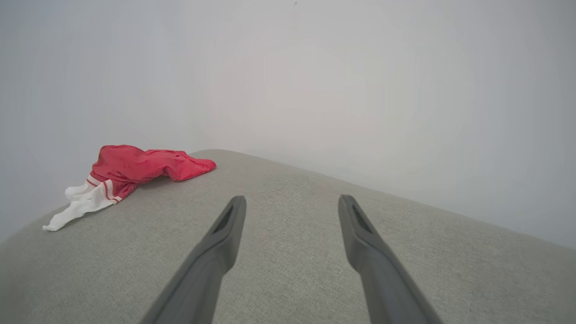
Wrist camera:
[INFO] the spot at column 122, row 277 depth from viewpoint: 27 cm
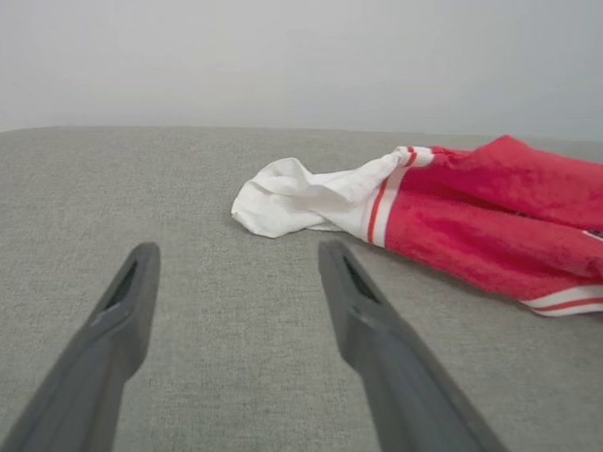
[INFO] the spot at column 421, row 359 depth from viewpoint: 7 cm
